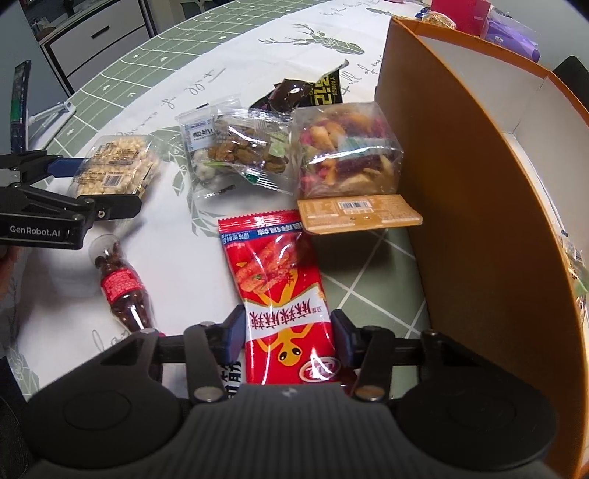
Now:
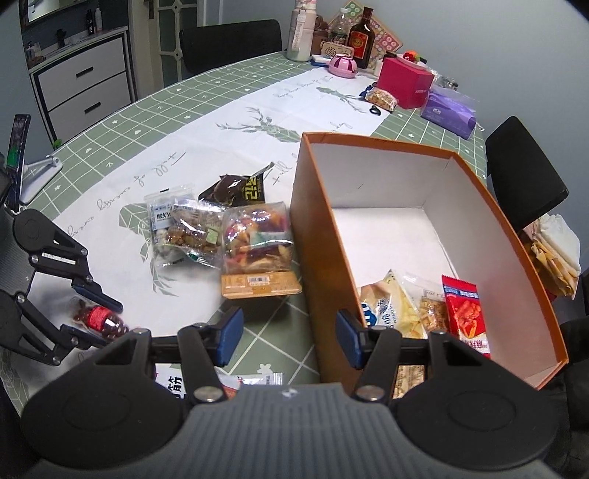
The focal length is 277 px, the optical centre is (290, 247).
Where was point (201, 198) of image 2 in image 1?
[252, 109]
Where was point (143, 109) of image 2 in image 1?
[168, 39]
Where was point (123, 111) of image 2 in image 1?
[144, 44]
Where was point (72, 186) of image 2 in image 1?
[87, 126]
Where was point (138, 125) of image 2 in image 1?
[164, 53]
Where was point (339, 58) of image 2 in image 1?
out of view
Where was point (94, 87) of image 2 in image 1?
[113, 45]
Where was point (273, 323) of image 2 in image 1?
[369, 271]
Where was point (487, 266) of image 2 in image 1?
out of view
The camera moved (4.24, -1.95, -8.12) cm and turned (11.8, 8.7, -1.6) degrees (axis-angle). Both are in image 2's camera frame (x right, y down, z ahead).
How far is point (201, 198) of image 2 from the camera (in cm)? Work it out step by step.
Match in image 1: (252, 109)
Lens distortion: too large to triangulate
Estimated depth ~ 34.1 cm
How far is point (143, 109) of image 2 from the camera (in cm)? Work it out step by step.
Match in image 1: (168, 39)
Lens distortion: too large to triangulate
Estimated depth ~ 49.9 cm
